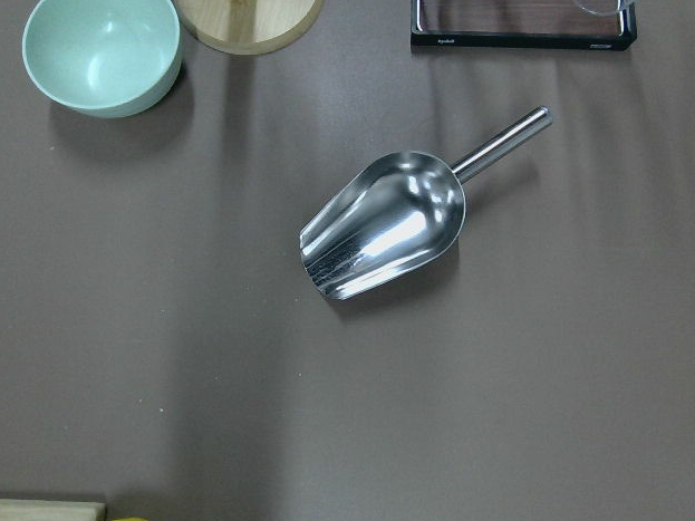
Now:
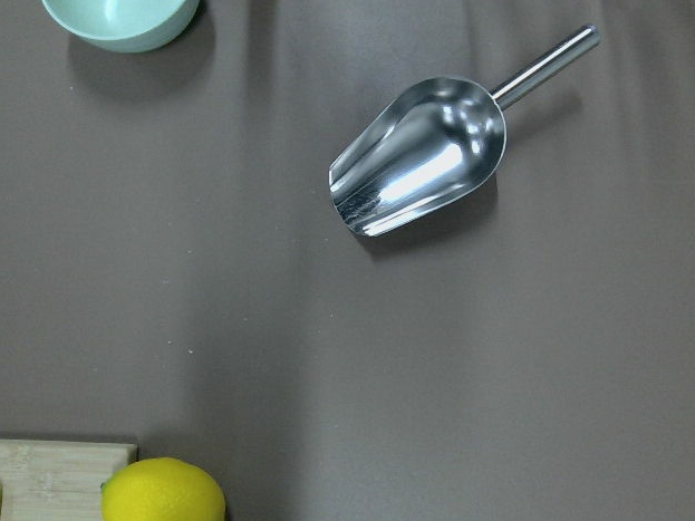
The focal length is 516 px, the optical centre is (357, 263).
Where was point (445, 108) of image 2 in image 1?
[410, 179]
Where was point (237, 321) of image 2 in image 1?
[208, 380]
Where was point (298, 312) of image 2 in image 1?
[268, 371]
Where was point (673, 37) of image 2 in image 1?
[621, 113]
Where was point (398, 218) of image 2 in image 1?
[366, 281]
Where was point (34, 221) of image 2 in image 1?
[9, 279]
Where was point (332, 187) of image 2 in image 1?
[304, 250]
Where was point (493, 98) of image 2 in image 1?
[453, 172]
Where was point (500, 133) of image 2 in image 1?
[460, 204]
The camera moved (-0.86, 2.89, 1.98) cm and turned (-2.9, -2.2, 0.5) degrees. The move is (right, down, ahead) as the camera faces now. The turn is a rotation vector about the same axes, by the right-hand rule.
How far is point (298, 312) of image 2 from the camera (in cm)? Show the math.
Same point in image 1: (268, 371)
Lens distortion: small
Corrected for the turn = (268, 371) rotated by (2.9, 2.2, -0.5) degrees = (290, 344)
Parallax in y = 344 - 312 = 32 px
Pixels from centre = 344 - 263 = 81 px
Depth = (focal length × move down - pixels from centre × move ahead) / parallax = (516 × 2.89 - 81 × 1.98) / 32 = (1491.24 - 160.38) / 32 = 1330.86 / 32 = 41.6 cm
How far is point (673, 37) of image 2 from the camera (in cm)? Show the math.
Same point in image 1: (621, 113)
Lens distortion: small
Corrected for the turn = (621, 113) rotated by (2.9, 2.2, -0.5) degrees = (650, 78)
Parallax in y = 78 - 37 = 41 px
Pixels from centre = 78 - 263 = -185 px
Depth = (focal length × move down - pixels from centre × move ahead) / parallax = (516 × 2.89 - (-185) × 1.98) / 41 = (1491.24 - (-366.3)) / 41 = 1857.54 / 41 = 45.3 cm
